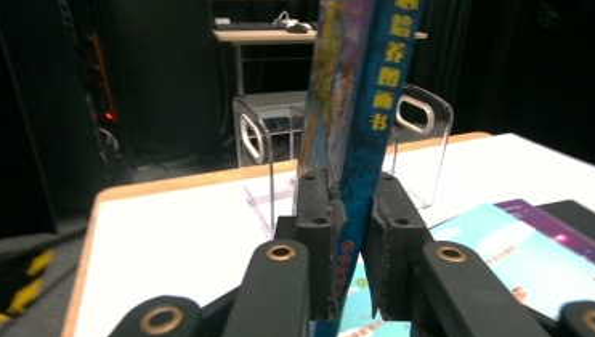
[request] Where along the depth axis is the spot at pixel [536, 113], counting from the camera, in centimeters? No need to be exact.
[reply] 147
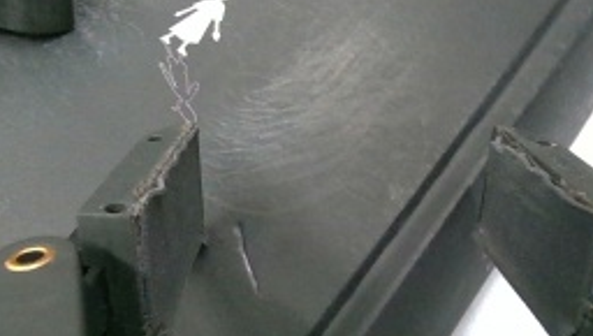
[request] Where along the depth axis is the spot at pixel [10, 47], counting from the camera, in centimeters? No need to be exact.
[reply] 14
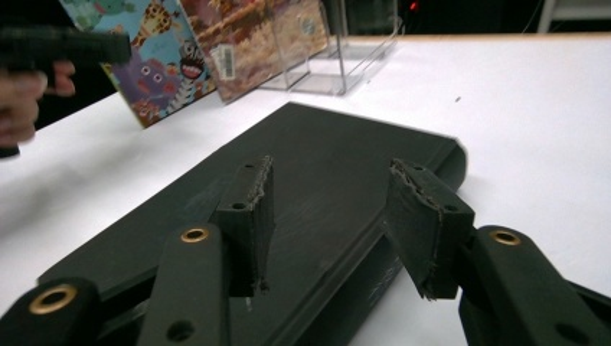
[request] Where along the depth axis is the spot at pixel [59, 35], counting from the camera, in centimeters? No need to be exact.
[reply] 24
